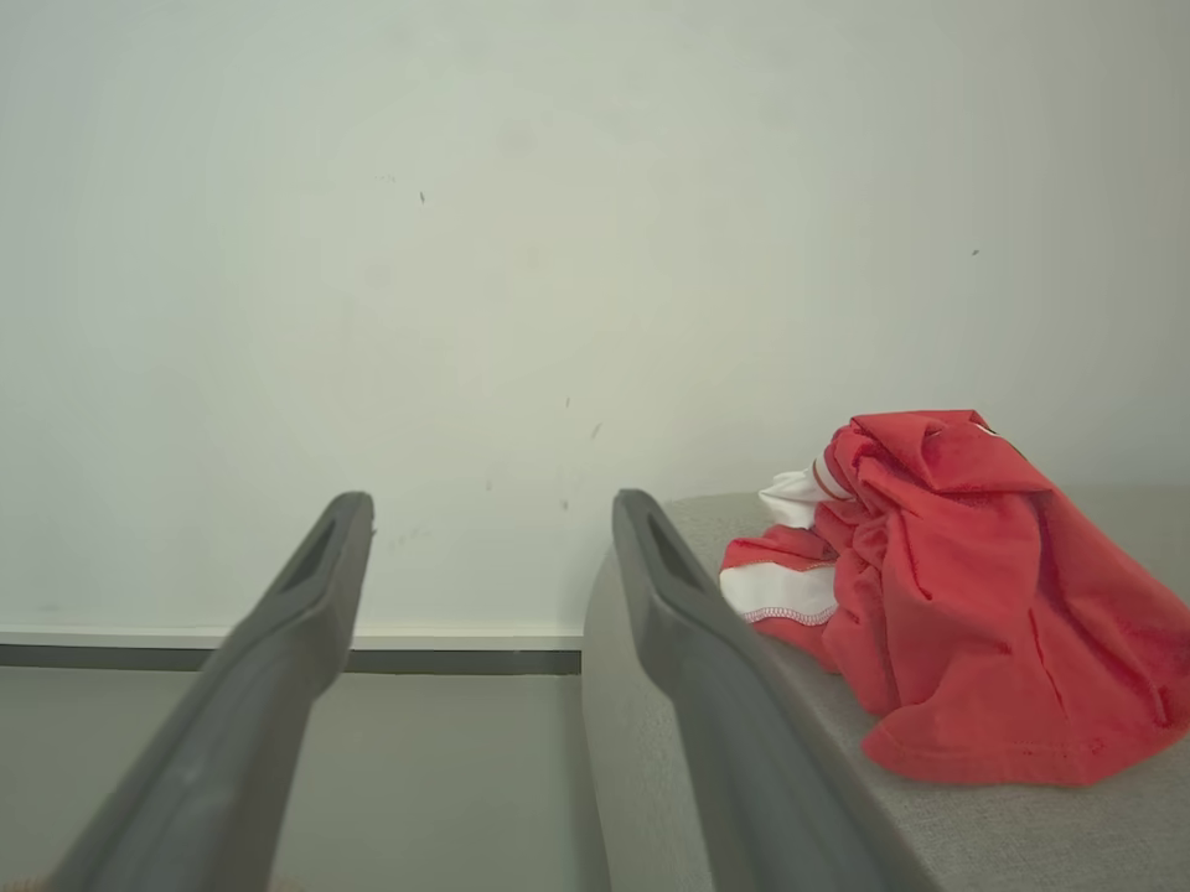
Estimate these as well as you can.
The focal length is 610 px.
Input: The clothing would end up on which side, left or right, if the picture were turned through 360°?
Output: right
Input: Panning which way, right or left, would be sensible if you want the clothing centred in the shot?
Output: right
